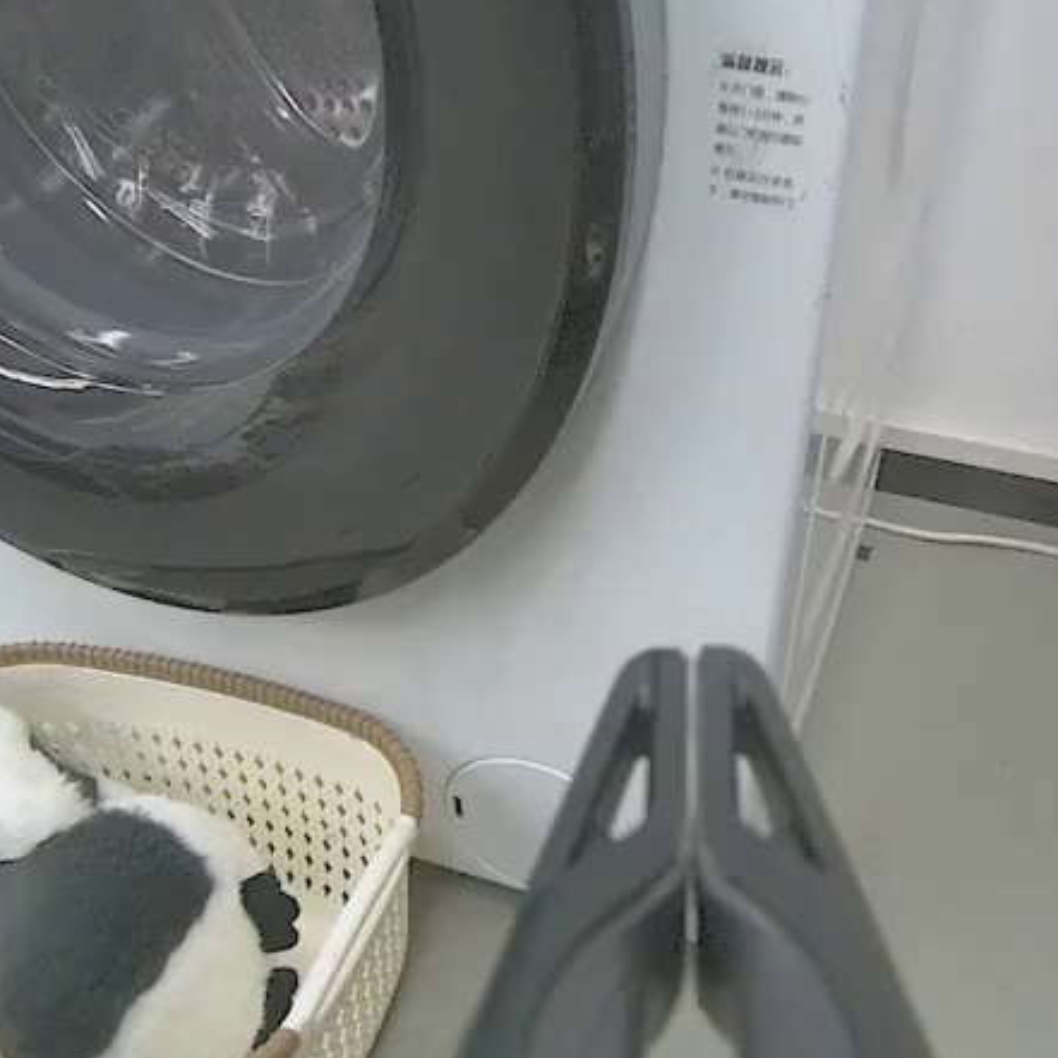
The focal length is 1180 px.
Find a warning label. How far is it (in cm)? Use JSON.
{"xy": [759, 101], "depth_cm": 36.9}
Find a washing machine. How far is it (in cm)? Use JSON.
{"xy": [269, 137], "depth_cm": 47.1}
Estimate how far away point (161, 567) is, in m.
0.52
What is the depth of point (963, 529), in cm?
101.3
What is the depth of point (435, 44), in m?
0.36
